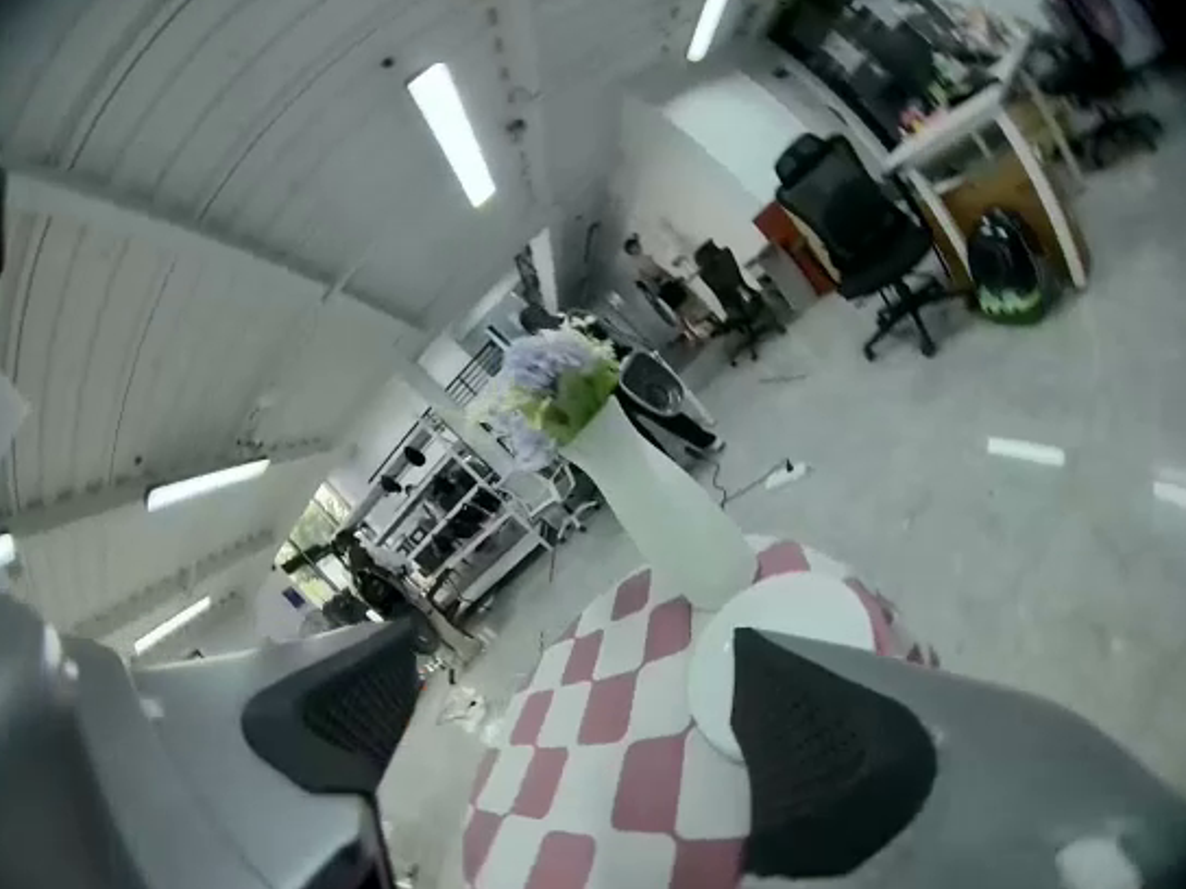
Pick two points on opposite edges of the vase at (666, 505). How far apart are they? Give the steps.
Physical size: about 8.0 cm
Endpoints: (633, 539), (692, 480)
Apparent size = sqrt((692 - 633)^2 + (539 - 480)^2) = 83 px
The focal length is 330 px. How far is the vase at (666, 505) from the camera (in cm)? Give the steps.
Depth = focal length * physical size / apparent size = 330 * 8.0 / 83 = 31.8 cm
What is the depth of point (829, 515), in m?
1.010
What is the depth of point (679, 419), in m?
2.115
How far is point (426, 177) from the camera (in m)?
1.834
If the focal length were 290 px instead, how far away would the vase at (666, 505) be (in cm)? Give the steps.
Depth = focal length * physical size / apparent size = 290 * 8.0 / 83 = 28.0 cm
